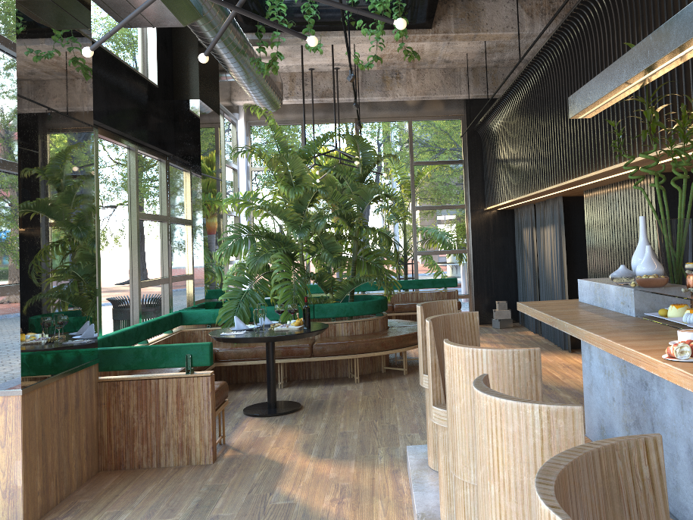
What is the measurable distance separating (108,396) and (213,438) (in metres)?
0.79

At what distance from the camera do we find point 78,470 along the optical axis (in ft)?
15.5

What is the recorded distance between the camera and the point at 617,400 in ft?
12.6

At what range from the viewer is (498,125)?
10.2m

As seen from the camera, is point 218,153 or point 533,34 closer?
point 533,34

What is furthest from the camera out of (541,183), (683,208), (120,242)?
(541,183)

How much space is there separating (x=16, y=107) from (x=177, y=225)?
4.04 m

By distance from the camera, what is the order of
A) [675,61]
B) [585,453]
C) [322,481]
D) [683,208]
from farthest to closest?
[322,481]
[683,208]
[675,61]
[585,453]

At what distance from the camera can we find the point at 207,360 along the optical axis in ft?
16.4

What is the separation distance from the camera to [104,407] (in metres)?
5.02

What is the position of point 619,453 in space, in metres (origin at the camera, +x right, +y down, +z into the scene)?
(0.50, 0.35, 1.21)

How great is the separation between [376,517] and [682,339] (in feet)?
6.79

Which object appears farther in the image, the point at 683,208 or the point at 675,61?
the point at 683,208

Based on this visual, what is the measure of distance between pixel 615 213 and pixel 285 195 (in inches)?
162

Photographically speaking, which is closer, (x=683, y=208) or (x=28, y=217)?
(x=683, y=208)

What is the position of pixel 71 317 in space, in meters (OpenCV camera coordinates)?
(-1.77, 0.37, 4.64)

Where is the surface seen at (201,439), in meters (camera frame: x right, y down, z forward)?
(-1.01, 1.26, 5.00)

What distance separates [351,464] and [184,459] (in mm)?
1194

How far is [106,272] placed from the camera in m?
6.35

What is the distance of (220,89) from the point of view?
10593 mm

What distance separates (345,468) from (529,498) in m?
3.25

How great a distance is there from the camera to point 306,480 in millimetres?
4488

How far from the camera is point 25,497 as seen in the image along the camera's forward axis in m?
4.05
